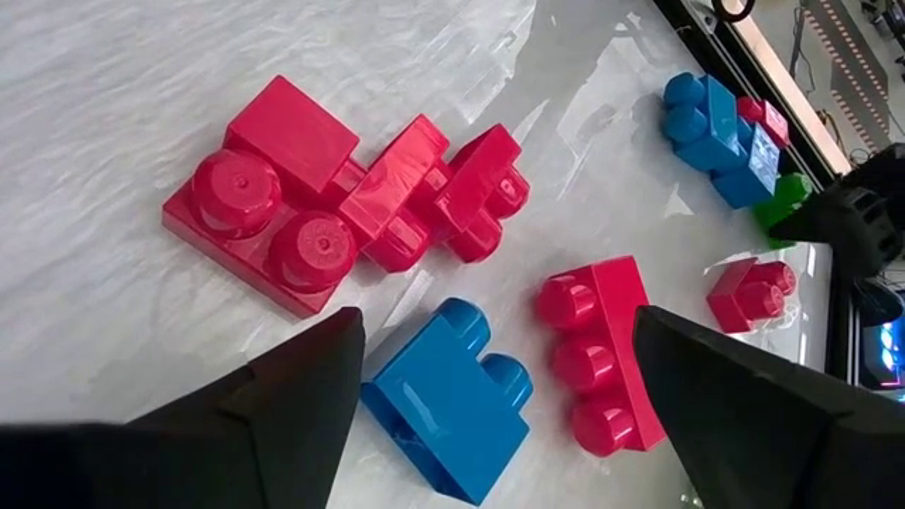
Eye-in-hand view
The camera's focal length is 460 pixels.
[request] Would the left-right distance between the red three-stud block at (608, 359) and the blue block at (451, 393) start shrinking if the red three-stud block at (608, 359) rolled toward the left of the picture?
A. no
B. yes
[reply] B
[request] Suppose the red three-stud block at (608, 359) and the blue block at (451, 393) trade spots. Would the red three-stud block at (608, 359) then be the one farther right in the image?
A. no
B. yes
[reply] A
